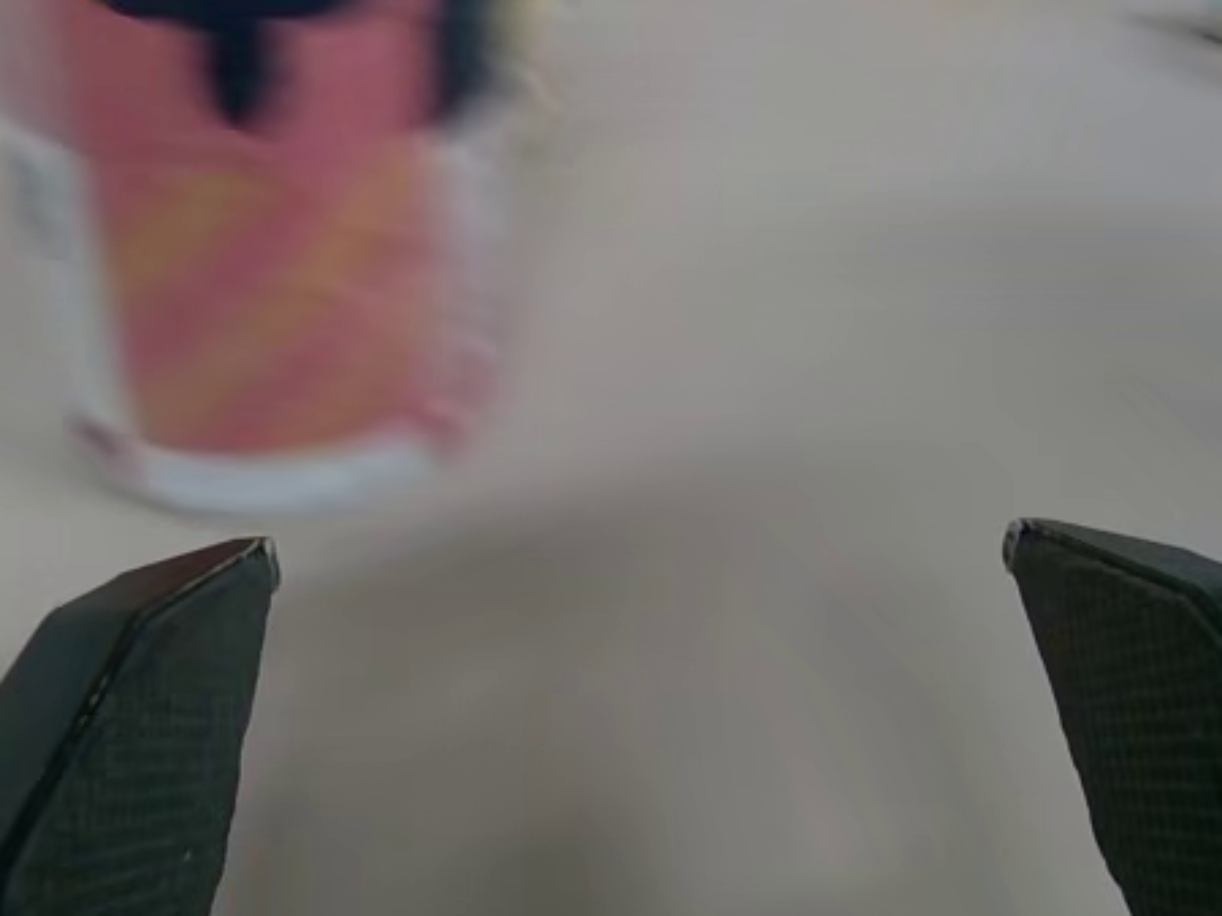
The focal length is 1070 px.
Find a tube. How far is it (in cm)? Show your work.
Position in the image: (247, 155)
Endpoints: (17, 170), (494, 170)
Span in the image = 494 - 17 = 477 px
Real span ≈ 5.8 cm
Depth = focal length · real span / span in the image = 1070 · 5.8 / 477 = 13.0 cm
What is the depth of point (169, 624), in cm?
7.8
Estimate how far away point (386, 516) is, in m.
0.153
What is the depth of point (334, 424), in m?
0.146
